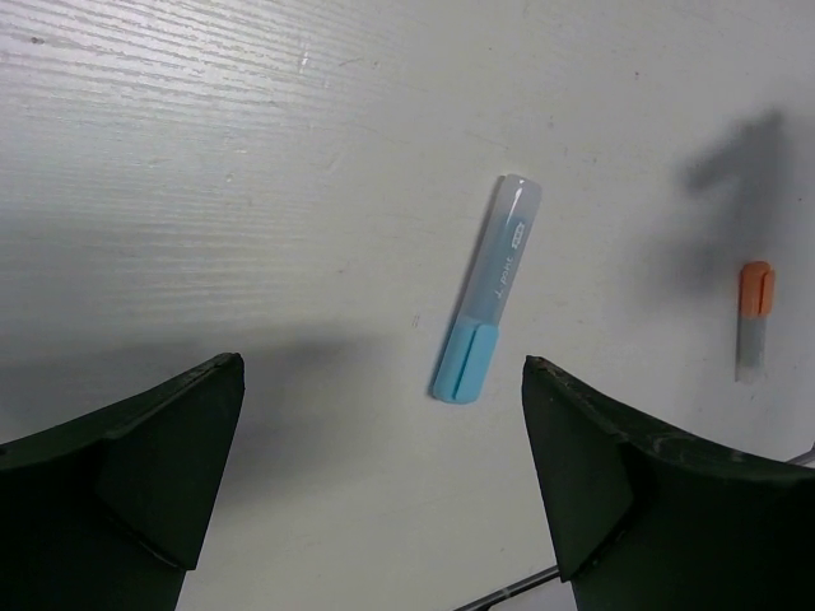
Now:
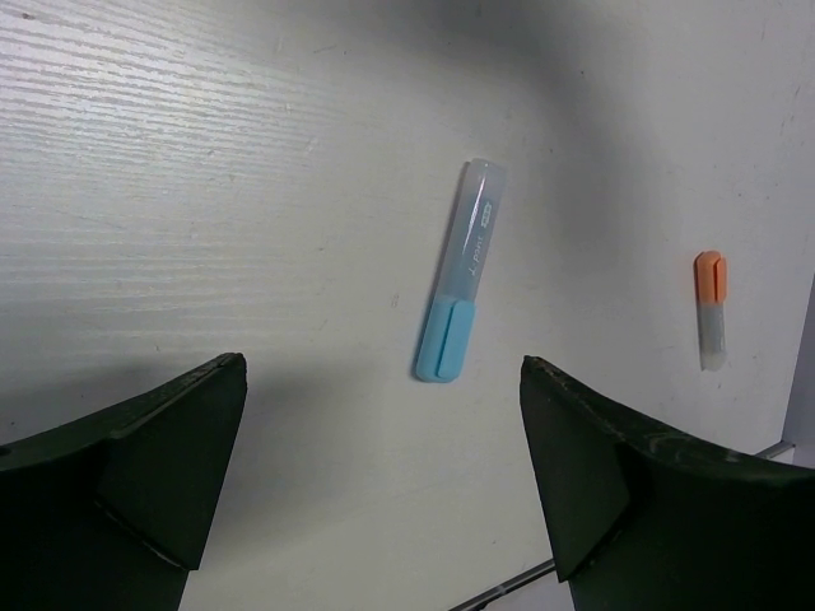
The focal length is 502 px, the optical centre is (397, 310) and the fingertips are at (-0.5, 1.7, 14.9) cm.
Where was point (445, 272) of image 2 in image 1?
[470, 294]
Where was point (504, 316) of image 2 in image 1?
[530, 333]
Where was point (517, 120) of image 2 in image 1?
[559, 129]
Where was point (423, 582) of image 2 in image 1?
[429, 585]
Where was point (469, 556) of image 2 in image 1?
[476, 562]
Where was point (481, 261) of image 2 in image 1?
[509, 283]
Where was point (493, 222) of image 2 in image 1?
[524, 242]
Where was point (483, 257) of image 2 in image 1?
[511, 279]
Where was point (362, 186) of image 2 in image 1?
[386, 205]
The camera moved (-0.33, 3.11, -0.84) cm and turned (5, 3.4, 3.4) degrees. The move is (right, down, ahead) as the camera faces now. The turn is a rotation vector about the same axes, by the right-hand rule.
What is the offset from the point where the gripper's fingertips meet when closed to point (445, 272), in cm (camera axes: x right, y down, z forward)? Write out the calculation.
Same point in image 1: (470, 294)
Lens distortion: small
Corrected for the turn = (470, 294) rotated by (-5, -3.4, -3.4) degrees = (440, 334)
Parallax in y = 334 − 272 = 62 px
Pixels from centre = 334 − 310 = 24 px
Depth = (focal length × move down − pixels from centre × move ahead) ÷ parallax = (502 × 3.11 − 24 × (-0.84)) ÷ 62 = (1561.22 − (-20.16)) ÷ 62 = 1581.38 ÷ 62 = 25.5 cm
Right of the camera = (x − centre x) × depth ÷ focal length = (445 − 397) × 25.5 ÷ 502 = 2.4 cm
Down from the camera = (y − centre y) × depth ÷ focal length = (272 − 310) × 25.5 ÷ 502 = -1.9 cm
Offset = (right, down, depth) − fingertips = (2.4, -1.9, 25.5) − (-0.5, 1.7, 14.9) = (2.9, -3.6, 10.6) cm
Would closing now pinch that exact spot? no
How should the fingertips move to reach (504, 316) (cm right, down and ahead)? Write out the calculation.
Same point in image 1: (530, 333)
Lens distortion: small
Corrected for the turn = (530, 333) rotated by (-5, -3.4, -3.4) degrees = (502, 370)
Parallax in y = 370 − 316 = 54 px
Pixels from centre = 370 − 310 = 60 px
Depth = (focal length × move down − pixels from centre × move ahead) ÷ parallax = (502 × 3.11 − 60 × (-0.84)) ÷ 54 = (1561.22 − (-50.4)) ÷ 54 = 1611.62 ÷ 54 = 29.8 cm
Right of the camera = (x − centre x) × depth ÷ focal length = (504 − 397) × 29.8 ÷ 502 = 6.4 cm
Down from the camera = (y − centre y) × depth ÷ focal length = (316 − 310) × 29.8 ÷ 502 = 0.4 cm
Offset = (right, down, depth) − fingertips = (6.4, 0.4, 29.8) − (-0.5, 1.7, 14.9) = (6.9, -1.3, 14.9) cm
Would closing now pinch that exact spot? no
